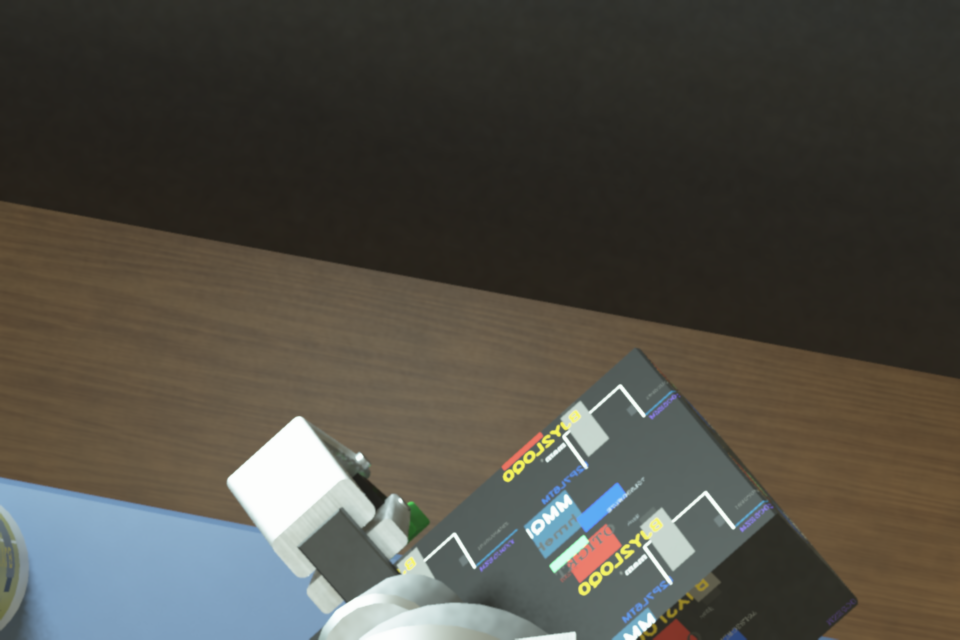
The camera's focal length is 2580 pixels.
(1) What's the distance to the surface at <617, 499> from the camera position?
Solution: Approx. 0.682 metres.
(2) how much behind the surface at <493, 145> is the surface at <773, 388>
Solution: Approx. 0.553 metres.
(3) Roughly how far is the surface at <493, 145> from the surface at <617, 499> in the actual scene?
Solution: Approx. 0.529 metres.
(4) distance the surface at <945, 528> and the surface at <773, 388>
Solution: Approx. 0.148 metres.
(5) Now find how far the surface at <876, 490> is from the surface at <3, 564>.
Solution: Approx. 0.950 metres.
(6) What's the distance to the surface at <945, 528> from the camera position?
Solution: Approx. 1.730 metres.
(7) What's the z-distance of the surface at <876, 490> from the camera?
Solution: Approx. 1.735 metres.
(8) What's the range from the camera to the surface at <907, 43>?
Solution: Approx. 0.853 metres.
